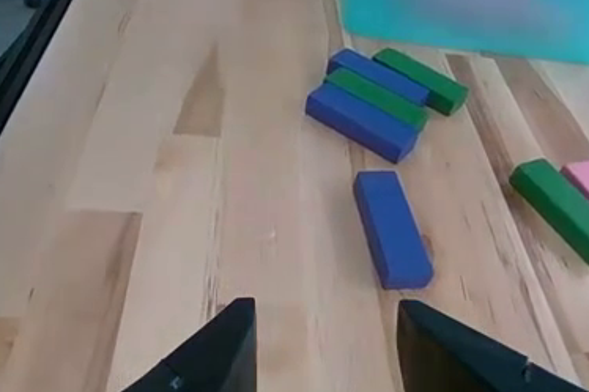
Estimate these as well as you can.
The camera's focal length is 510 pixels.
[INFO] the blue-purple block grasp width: 3 centimetres
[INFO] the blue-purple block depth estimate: 28 centimetres
